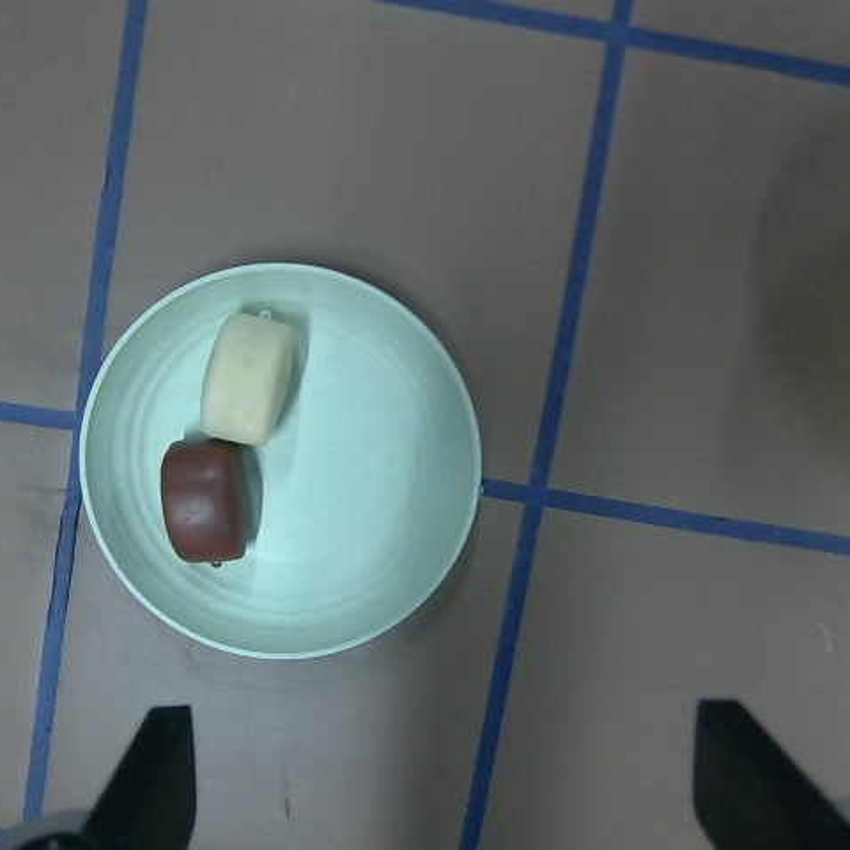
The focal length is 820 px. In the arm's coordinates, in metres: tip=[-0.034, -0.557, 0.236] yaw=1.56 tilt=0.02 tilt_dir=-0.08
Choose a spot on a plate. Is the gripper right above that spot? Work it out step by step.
Plate: at (363, 477)
Going straight down, the gripper lands at: (400, 479)
Offset right in the image ≈ -0.018 m
Offset up in the image ≈ 0.001 m
Image right, in the arm's axes = (cos(yaw), sin(yaw)) = (cos(1.56), sin(1.56)) = (0.011, 1.000)
Image up, in the arm's axes = (-sin(yaw), cos(yaw)) = (-1.000, 0.011)
Move = offset right × image right + offset up × image up = -0.018 × (0.011, 1.000) + 0.001 × (-1.000, 0.011) = (-0.001, -0.018) m
New position = tip + move = (-0.034, -0.557) + (-0.001, -0.018) = (-0.035, -0.575) m
Distance to move = √((-0.001)² + (-0.018)²) = 0.018 m
Lined up (within 0.02 m)? 0.018 < 0.02, so yes
